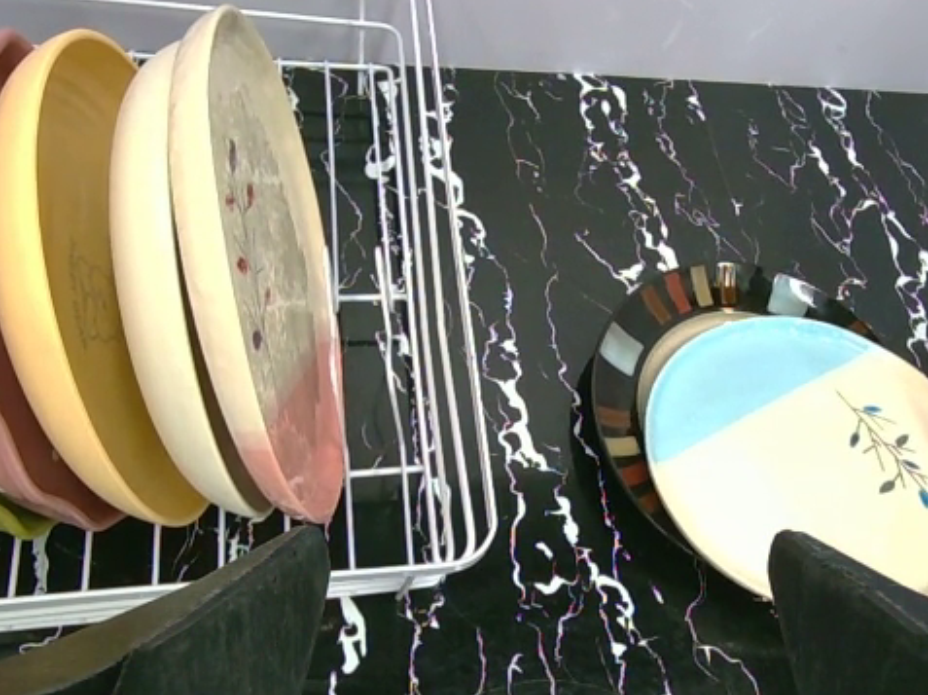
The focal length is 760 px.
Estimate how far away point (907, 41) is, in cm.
62.6
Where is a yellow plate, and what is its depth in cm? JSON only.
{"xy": [51, 129], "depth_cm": 24.3}
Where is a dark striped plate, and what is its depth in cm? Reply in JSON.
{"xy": [679, 304], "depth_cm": 49.1}
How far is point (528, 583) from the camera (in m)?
0.417
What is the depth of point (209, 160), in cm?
22.8
